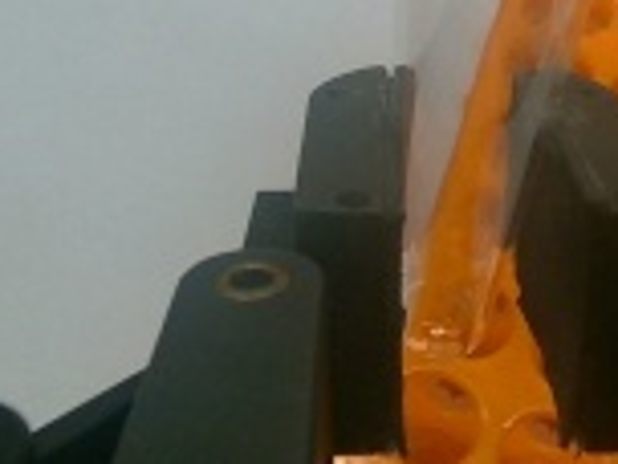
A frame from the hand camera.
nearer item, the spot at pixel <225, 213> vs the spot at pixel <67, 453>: The spot at pixel <67, 453>
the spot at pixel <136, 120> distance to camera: 27 centimeters
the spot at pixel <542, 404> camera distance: 16 centimeters
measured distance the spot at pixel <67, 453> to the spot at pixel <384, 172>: 4 centimeters
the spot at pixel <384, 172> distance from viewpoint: 8 centimeters
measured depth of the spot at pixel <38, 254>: 25 centimeters
